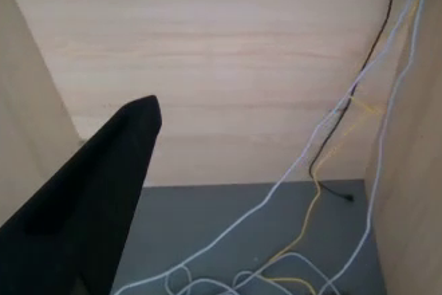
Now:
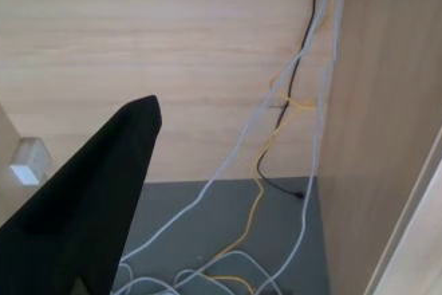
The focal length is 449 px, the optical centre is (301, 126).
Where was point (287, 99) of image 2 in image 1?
[353, 103]
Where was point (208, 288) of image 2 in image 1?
[267, 290]
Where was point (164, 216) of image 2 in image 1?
[217, 218]
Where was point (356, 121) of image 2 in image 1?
[439, 124]
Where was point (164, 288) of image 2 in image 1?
[224, 290]
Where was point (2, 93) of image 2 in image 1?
[69, 96]
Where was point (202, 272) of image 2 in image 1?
[260, 274]
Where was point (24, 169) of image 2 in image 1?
hidden
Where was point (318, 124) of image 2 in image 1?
[375, 127]
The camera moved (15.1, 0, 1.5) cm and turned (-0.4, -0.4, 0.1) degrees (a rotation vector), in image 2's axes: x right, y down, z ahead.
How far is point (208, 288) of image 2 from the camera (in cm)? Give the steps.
Match in image 1: (267, 290)
Lens distortion: small
With the camera's turn undone = (267, 290) rotated by (0.4, 0.4, -0.1) degrees = (271, 286)
Disparity in x = 271 - 208 = 63 px
Pixels from centre = 271 - 301 = -30 px
Depth = (focal length * move right - pixels from centre * move ahead) / disparity = (449 * 15.1 - (-30) * 1.5) / 63 = (6779.9 - (-45)) / 63 = 6824.9 / 63 = 108.3 cm
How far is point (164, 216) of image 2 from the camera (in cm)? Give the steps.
Match in image 1: (217, 218)
Lens distortion: small
With the camera's turn undone = (217, 218) rotated by (0.4, 0.4, -0.1) degrees = (221, 215)
Disparity in x = 221 - 164 = 57 px
Pixels from centre = 221 - 301 = -80 px
Depth = (focal length * move right - pixels from centre * move ahead) / disparity = (449 * 15.1 - (-80) * 1.5) / 57 = (6779.9 - (-120)) / 57 = 6899.9 / 57 = 121.1 cm
